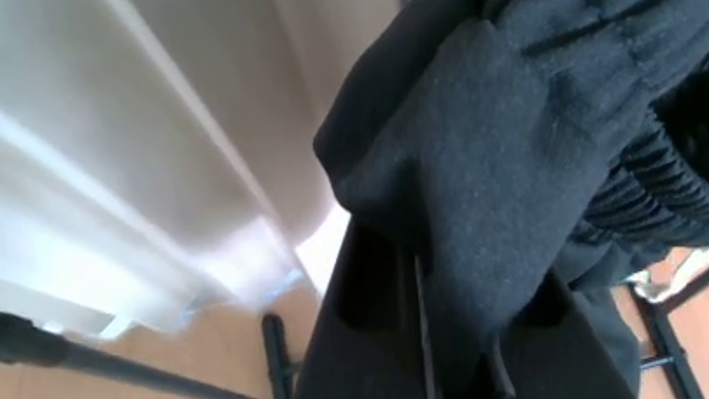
Give the 3D distance separating the surface at x=681, y=361 and the surface at x=664, y=391. Reply in plain English.

Roughly 2.6 inches in a straight line.

Give the 3D distance separating the surface at x=214, y=179 and the surface at x=308, y=28. Reply in plain English.

Roughly 12.1 inches in a straight line.

Give the 3D distance separating the surface at x=321, y=81 and the surface at x=209, y=58. Reply in plain English.

Roughly 5.3 inches in a straight line.

